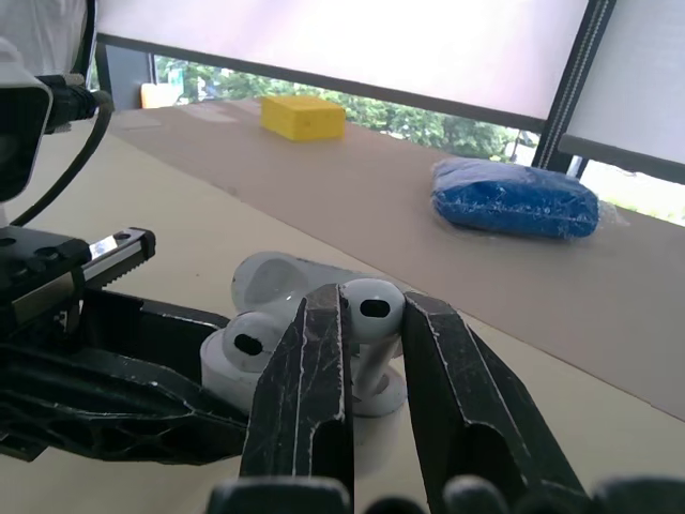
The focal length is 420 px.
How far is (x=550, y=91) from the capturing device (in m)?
0.724

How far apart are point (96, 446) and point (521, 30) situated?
0.847 metres

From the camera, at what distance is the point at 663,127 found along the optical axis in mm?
602

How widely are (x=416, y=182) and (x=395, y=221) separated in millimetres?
128

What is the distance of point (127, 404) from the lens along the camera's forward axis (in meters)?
0.096

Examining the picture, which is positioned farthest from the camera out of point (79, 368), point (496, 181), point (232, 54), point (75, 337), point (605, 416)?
point (232, 54)

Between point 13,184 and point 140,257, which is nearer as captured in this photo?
point 13,184

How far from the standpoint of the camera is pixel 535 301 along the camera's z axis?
323 millimetres

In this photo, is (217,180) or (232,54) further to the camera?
(232,54)

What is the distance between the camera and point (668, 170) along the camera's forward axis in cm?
60.6

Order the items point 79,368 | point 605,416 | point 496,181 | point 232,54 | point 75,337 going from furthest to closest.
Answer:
point 232,54 → point 496,181 → point 605,416 → point 75,337 → point 79,368

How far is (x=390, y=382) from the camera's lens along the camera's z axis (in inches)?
5.00

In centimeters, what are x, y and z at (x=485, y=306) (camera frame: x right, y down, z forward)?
(10.4, 3.6, 30.8)

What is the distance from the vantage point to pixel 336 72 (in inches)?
35.72

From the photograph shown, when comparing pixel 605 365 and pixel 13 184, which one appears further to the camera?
pixel 605 365

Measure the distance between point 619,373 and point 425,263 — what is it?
15.6 cm

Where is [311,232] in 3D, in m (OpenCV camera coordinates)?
(-0.029, -0.023, 0.375)

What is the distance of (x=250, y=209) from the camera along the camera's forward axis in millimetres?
401

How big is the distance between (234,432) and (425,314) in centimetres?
5.3

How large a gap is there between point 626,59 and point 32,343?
0.769 meters

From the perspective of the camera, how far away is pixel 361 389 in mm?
108

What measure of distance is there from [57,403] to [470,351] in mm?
94

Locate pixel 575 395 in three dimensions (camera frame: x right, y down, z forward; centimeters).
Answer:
(13.4, 7.9, 23.9)
